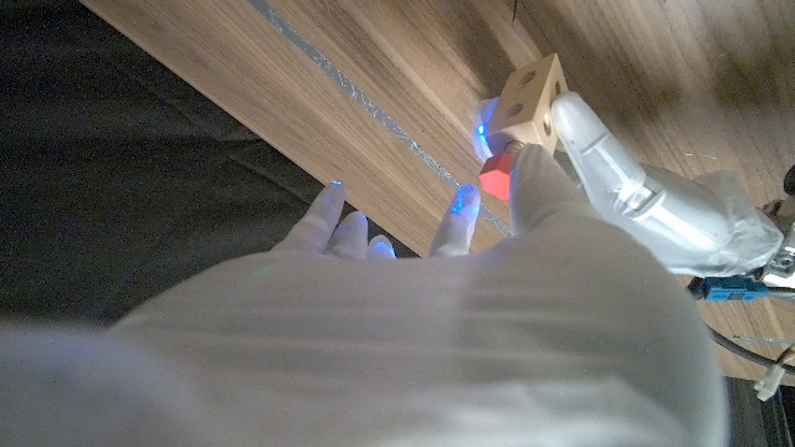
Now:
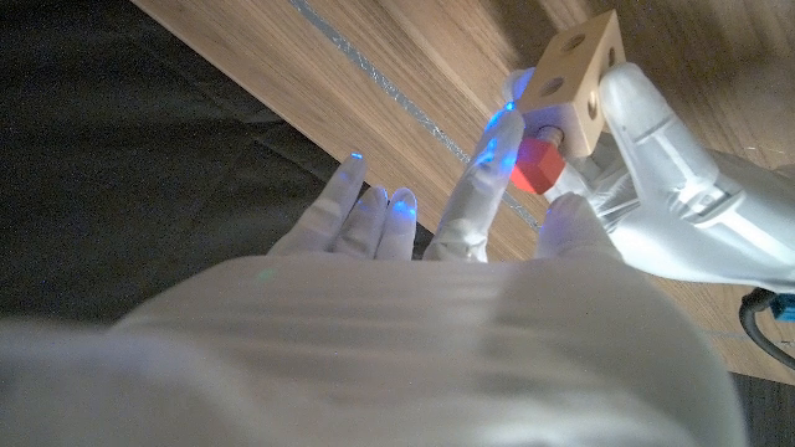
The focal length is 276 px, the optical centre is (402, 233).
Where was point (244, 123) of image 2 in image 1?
[219, 141]
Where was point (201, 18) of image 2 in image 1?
[179, 36]
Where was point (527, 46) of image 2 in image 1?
[493, 65]
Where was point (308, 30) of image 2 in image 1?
[290, 49]
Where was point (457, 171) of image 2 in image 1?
[435, 186]
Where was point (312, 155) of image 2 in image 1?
[288, 173]
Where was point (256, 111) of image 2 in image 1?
[231, 129]
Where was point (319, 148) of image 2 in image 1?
[297, 166]
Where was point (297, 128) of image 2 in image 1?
[275, 146]
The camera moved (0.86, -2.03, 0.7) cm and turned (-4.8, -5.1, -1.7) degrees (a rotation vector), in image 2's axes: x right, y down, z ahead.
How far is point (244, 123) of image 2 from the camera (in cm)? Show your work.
Same point in image 1: (219, 141)
Lens distortion: small, but non-square pixels can throw off triangulation
Depth by eye ≈ 50.3 cm
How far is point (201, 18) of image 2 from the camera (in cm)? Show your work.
Same point in image 1: (179, 36)
Lens distortion: small, but non-square pixels can throw off triangulation
Depth by eye ≈ 38.7 cm
